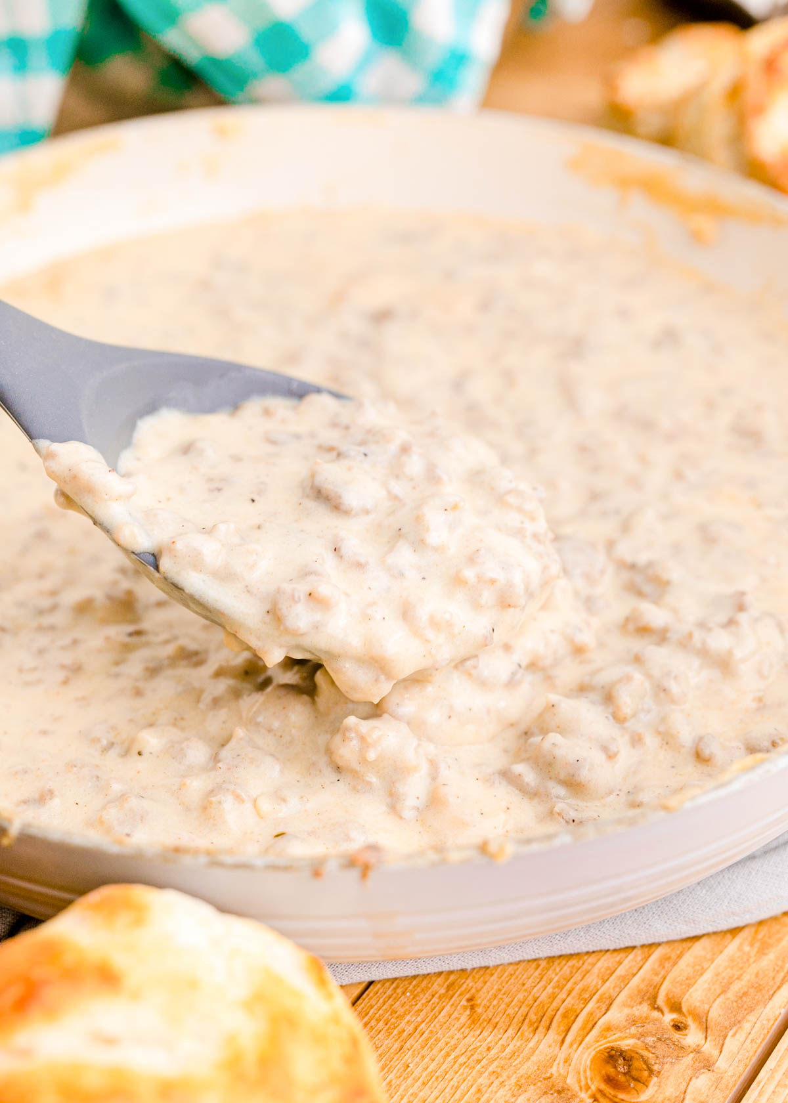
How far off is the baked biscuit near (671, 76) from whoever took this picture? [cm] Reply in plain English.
Along the camera's viewing axis, the baked biscuit near (671, 76) is 64 centimeters out.
